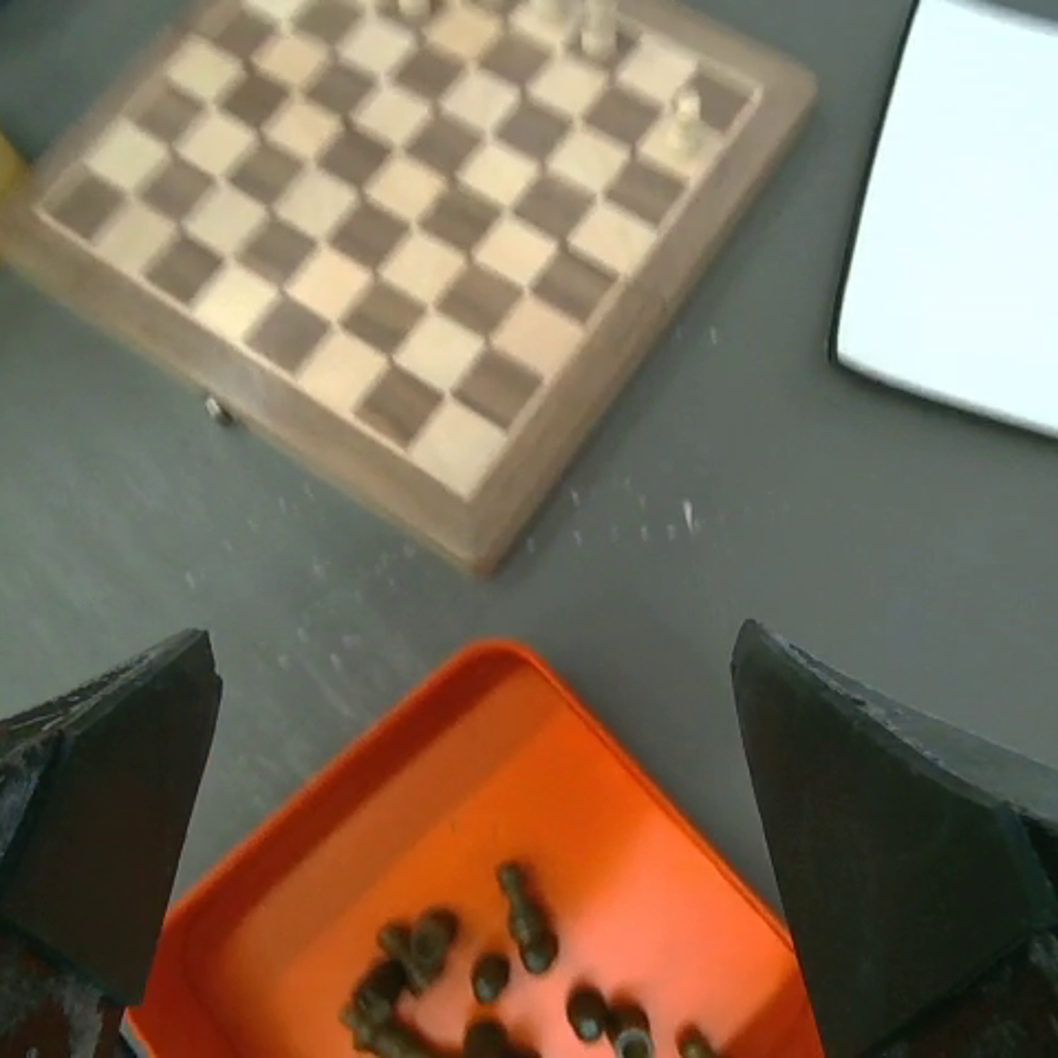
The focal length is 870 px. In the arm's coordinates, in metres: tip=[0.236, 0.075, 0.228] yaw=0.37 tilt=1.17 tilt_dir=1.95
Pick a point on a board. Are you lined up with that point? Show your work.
Board: at (406, 236)
Going straight down, the gripper lands at: (494, 741)
Error right in the image ~ -0.039 m
Error up in the image ~ 0.221 m
Image right, in the arm's axes = (cos(yaw), sin(yaw)) = (cos(0.37), sin(0.37)) = (0.932, 0.362)
Image up, in the arm's axes = (-sin(yaw), cos(yaw)) = (-0.362, 0.932)
Move = error right * image right + error up * image up = -0.039 * (0.932, 0.362) + 0.221 * (-0.362, 0.932) = (-0.116, 0.192) m
Goal = tip + move = (0.236, 0.075) + (-0.116, 0.192) = (0.120, 0.267) m
Distance to move = sqrt((-0.116)**2 + 0.192**2) = 0.224 m
Lined up (within 0.02 m)? 0.224 >= 0.02, so no
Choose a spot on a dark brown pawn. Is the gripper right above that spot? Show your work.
Dark brown pawn: at (490, 975)
Going straight down, the gripper lands at: (494, 741)
Error right in the image ~ -0.002 m
Error up in the image ~ -0.087 m
Image right, in the arm's axes = (cos(yaw), sin(yaw)) = (cos(0.37), sin(0.37)) = (0.932, 0.362)
Image up, in the arm's axes = (-sin(yaw), cos(yaw)) = (-0.362, 0.932)
Move = error right * image right + error up * image up = -0.002 * (0.932, 0.362) + (-0.087) * (-0.362, 0.932) = (0.030, -0.082) m
Goal = tip + move = (0.236, 0.075) + (0.030, -0.082) = (0.266, -0.007) m
Distance to move = sqrt(0.030**2 + (-0.082)**2) = 0.087 m
Lined up (within 0.02 m)? 0.087 >= 0.02, so no
